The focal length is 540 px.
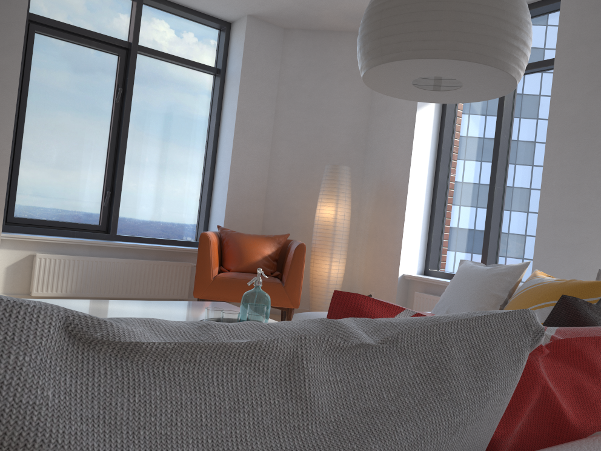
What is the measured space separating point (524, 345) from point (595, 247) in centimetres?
357

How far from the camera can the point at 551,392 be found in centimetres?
58

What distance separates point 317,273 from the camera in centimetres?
504

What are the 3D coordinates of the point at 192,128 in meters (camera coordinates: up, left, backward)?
(1.02, 1.14, -5.65)

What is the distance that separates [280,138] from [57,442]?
5.50m

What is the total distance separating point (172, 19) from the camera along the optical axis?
5.46 m

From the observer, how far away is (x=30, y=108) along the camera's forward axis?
15.6ft

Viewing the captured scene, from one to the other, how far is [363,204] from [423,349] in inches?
199

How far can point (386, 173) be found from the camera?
523 cm

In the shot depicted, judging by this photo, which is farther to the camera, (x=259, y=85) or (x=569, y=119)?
(x=259, y=85)

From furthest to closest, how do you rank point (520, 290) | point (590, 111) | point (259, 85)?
1. point (259, 85)
2. point (590, 111)
3. point (520, 290)

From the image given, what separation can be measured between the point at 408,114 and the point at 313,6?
4.43 ft

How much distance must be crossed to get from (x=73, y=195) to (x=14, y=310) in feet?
16.9

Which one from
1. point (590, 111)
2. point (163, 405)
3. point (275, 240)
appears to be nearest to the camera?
point (163, 405)

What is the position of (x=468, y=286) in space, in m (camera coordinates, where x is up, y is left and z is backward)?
(-0.33, -0.92, -2.95)

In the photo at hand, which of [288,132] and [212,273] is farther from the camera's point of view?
[288,132]

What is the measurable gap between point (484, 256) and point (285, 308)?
1777 millimetres

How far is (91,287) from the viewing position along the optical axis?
15.5ft

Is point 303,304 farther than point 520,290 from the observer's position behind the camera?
Yes

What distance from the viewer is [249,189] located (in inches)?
219

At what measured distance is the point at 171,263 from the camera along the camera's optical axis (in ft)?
16.9

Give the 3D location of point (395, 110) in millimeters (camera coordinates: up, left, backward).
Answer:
(1119, -919, -5213)

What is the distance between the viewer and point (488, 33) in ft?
5.38
